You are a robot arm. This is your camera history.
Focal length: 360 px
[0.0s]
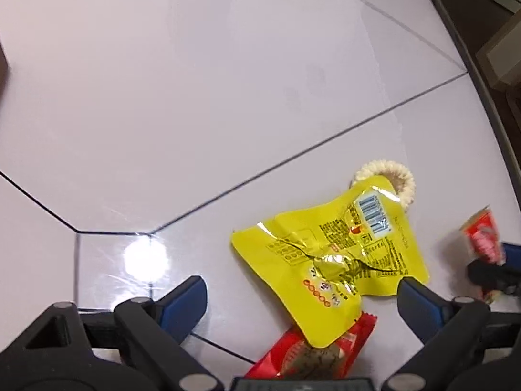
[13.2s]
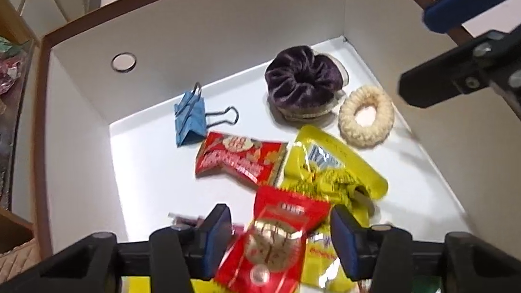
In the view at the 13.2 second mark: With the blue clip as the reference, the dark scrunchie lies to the right in the picture.
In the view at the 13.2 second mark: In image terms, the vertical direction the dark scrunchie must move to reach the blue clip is down.
